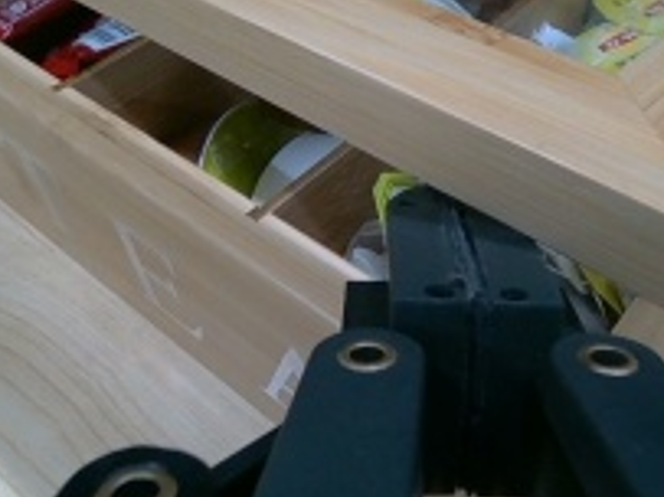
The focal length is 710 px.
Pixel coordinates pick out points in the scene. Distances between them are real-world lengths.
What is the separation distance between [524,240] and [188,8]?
71mm

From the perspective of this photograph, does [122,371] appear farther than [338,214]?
Yes

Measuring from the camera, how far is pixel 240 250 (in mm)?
138

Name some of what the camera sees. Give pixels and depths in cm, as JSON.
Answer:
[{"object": "tea box lid", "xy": [384, 76], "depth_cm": 9.5}]

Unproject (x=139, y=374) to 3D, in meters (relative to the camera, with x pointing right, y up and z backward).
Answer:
(-0.055, -0.036, -0.209)

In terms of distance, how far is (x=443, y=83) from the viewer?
0.09 m

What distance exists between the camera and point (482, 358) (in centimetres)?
7.8

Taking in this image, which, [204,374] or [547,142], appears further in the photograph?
[204,374]

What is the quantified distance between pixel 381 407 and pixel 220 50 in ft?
0.26

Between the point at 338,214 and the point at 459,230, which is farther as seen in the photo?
the point at 338,214

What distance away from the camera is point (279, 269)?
133 millimetres

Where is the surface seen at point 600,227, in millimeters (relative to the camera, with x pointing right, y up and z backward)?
(32, 3, -83)

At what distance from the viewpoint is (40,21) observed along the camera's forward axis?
0.689 ft

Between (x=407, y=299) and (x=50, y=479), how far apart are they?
14.9 centimetres

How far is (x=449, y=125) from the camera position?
9.0cm

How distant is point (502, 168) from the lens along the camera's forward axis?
0.09 m

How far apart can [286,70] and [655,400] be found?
72 mm

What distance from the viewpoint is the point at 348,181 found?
15.4 centimetres
